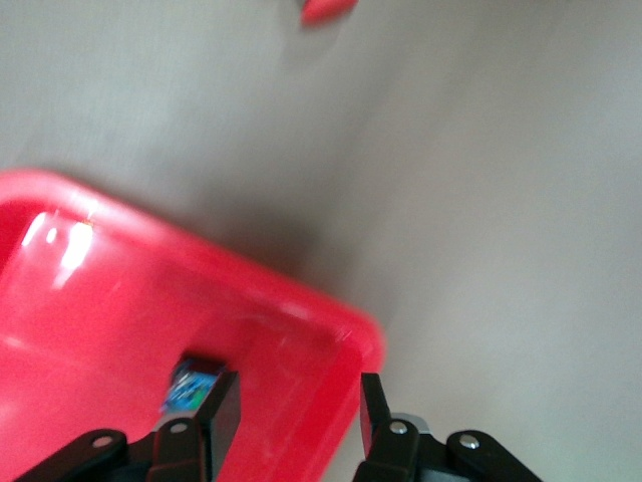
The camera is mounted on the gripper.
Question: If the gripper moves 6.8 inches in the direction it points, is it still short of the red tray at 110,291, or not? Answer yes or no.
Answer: No.

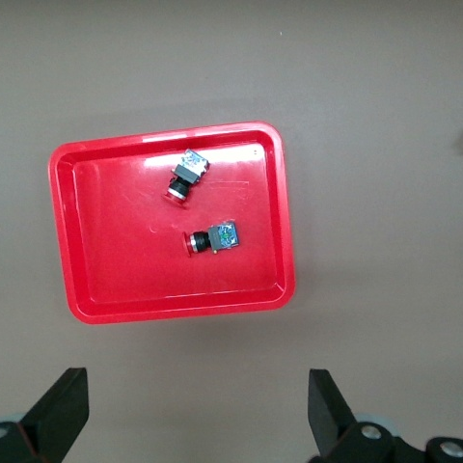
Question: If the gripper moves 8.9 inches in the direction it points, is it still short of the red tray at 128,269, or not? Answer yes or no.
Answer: Yes.

